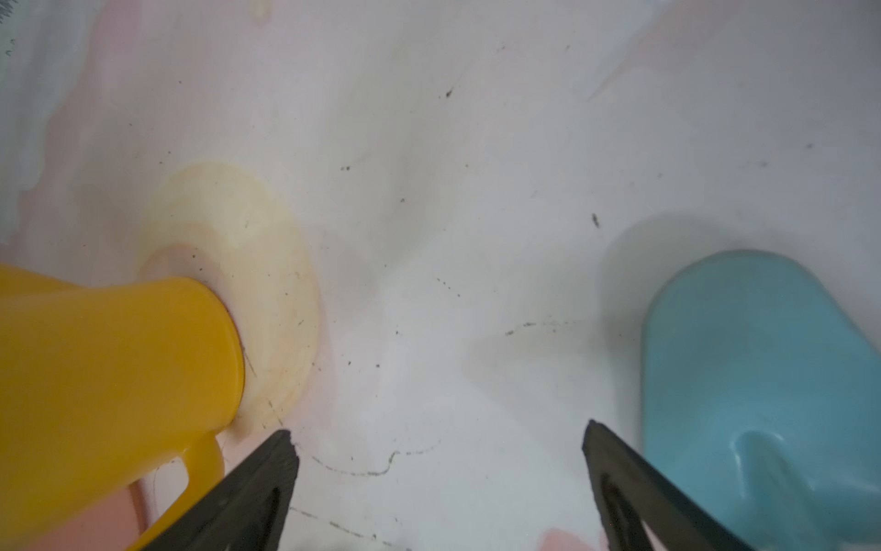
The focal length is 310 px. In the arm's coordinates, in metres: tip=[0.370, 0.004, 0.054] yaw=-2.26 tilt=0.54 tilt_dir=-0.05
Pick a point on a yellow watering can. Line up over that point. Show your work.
Yellow watering can: pixel (95, 381)
Where the gripper would land: (470, 391)
Offset right in the picture ≈ -0.134 m
Offset up in the picture ≈ 0.009 m
Picture right, in the arm's axes = (cos(yaw), sin(yaw)) = (cos(-2.26), sin(-2.26)) = (-0.636, -0.772)
Picture up, in the arm's axes = (-sin(yaw), cos(yaw)) = (0.772, -0.636)
Move = offset right * picture right + offset up * picture up = -0.134 * (-0.636, -0.772) + 0.009 * (0.772, -0.636) = (0.092, 0.098) m
Goal = tip + move = (0.370, 0.004) + (0.092, 0.098) = (0.462, 0.102) m
Distance to move = sqrt(0.092^2 + 0.098^2) = 0.134 m
Lined up before the move (within 0.02 m)? 0.134 >= 0.02, so no
